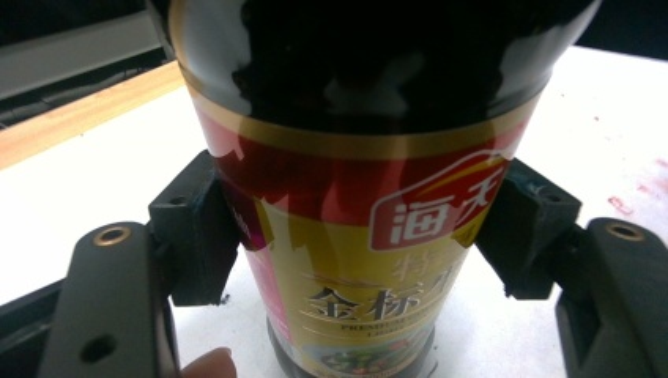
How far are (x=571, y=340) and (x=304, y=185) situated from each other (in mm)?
67

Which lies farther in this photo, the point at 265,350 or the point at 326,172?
the point at 265,350

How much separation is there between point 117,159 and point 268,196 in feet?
0.89

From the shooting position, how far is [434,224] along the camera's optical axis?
69 millimetres

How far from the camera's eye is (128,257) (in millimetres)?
67

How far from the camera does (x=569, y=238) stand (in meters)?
0.08

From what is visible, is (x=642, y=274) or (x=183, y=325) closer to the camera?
(x=642, y=274)

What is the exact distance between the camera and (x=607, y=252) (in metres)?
0.07

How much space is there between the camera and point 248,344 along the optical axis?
186 millimetres

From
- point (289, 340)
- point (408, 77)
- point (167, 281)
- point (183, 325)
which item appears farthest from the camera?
point (183, 325)

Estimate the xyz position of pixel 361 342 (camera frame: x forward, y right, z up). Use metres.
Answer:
(0.096, 0.008, -0.043)

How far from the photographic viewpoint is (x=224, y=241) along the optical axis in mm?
90

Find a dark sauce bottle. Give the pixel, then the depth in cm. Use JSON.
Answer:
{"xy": [355, 196], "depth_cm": 6.1}

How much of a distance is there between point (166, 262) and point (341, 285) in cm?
4.0

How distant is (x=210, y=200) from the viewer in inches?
3.23

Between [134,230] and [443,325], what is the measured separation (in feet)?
0.53

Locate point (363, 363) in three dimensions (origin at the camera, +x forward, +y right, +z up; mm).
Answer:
(105, 9, -54)

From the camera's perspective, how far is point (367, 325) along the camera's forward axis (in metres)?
0.09
